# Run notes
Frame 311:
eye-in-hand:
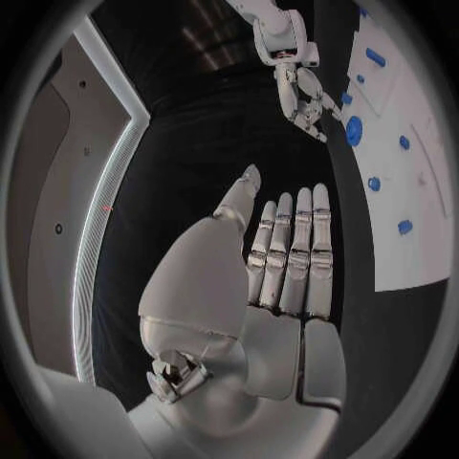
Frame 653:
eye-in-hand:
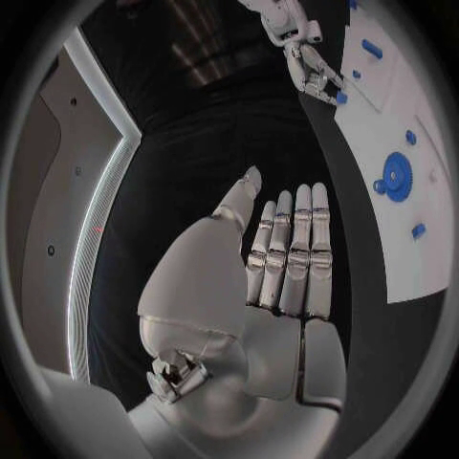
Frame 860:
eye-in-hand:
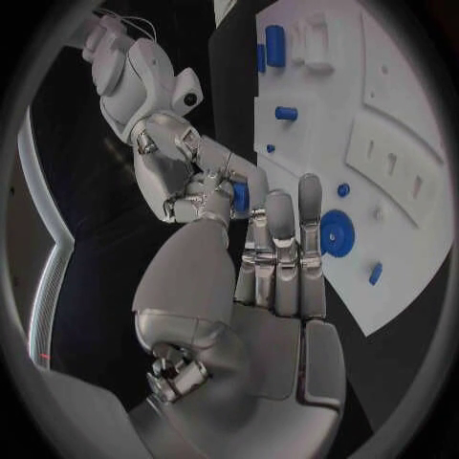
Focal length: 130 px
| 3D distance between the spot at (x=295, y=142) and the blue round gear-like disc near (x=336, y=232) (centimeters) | 12.7 |
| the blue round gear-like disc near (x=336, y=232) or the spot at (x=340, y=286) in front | blue round gear-like disc near (x=336, y=232) |
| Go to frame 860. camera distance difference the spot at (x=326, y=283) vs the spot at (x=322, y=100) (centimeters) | 9.5 |
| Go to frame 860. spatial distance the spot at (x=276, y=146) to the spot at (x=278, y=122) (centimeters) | 3.7 |
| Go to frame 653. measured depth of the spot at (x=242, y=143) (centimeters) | 84.9 |
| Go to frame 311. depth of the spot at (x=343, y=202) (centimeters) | 29.9 |
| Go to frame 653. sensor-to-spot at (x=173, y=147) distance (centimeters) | 101.4 |
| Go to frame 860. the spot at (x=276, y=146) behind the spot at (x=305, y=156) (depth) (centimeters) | 4.8 |
